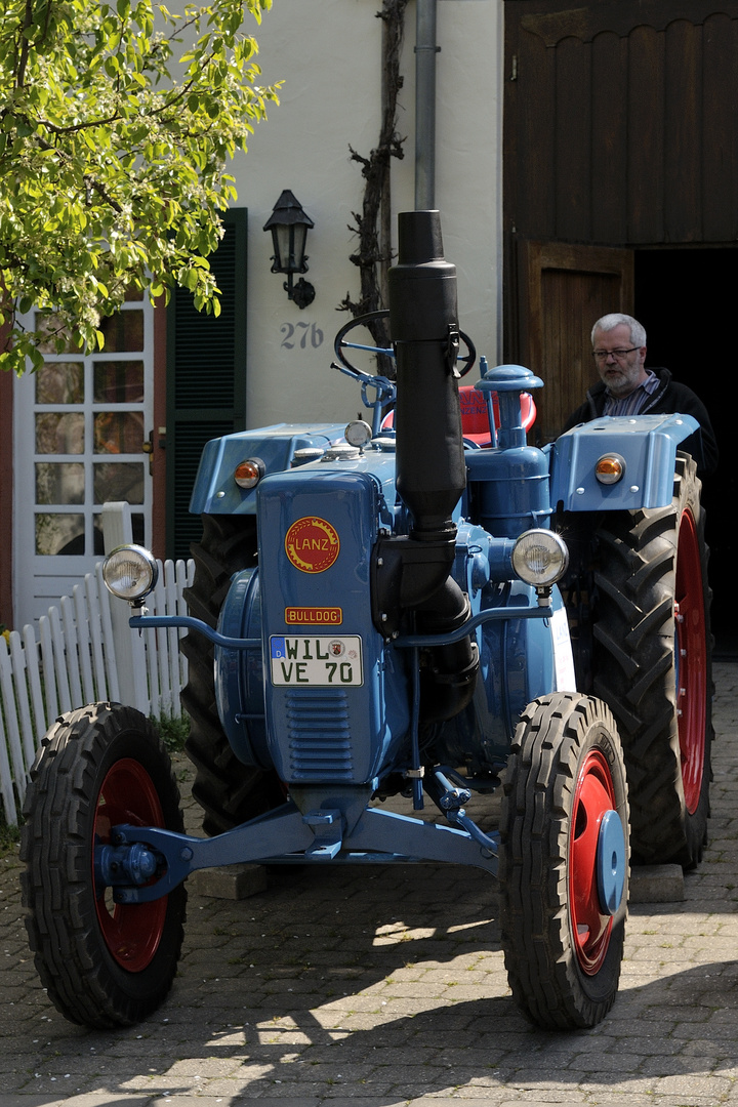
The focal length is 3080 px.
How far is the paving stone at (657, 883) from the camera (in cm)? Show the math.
Edge pixels: (629, 883), (683, 883)
Real size: about 16.4 cm
Apparent size = 683 - 629 = 54 px
Depth = focal length * real size / apparent size = 3080 * 16.4 / 54 = 935.4 cm
